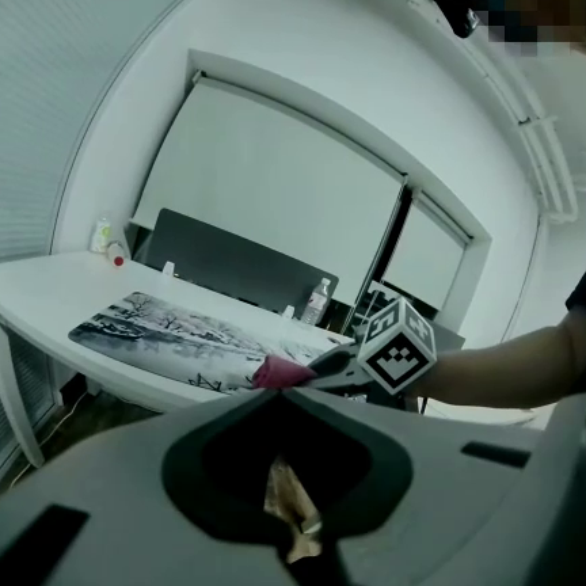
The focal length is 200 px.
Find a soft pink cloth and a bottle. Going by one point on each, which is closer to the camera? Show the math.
Soft pink cloth: at (276, 372), depth ≈ 28.3 cm
Bottle: at (318, 303), depth ≈ 82.4 cm
Compare the depths: 28.3 < 82.4
Answer: soft pink cloth
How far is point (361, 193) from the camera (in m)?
1.025
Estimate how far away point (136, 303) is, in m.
0.475
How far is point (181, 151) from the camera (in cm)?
82.6
